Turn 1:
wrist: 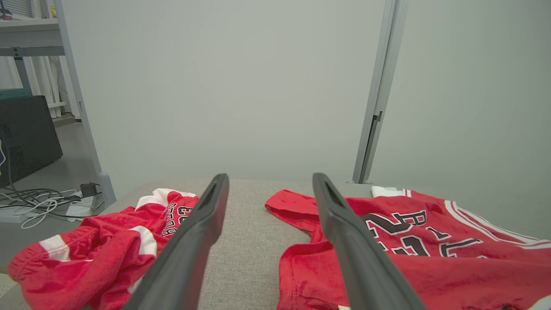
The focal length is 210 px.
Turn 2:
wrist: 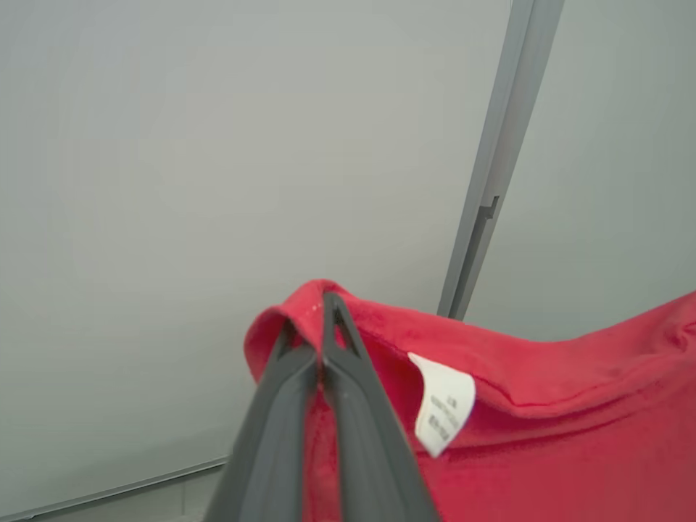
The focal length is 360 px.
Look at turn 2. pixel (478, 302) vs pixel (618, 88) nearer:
pixel (618, 88)
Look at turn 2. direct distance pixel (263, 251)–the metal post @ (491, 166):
295 mm
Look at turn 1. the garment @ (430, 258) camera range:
235 mm
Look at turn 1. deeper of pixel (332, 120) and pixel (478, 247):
pixel (332, 120)
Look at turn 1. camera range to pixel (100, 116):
696 mm
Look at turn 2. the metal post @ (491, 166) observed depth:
447 mm
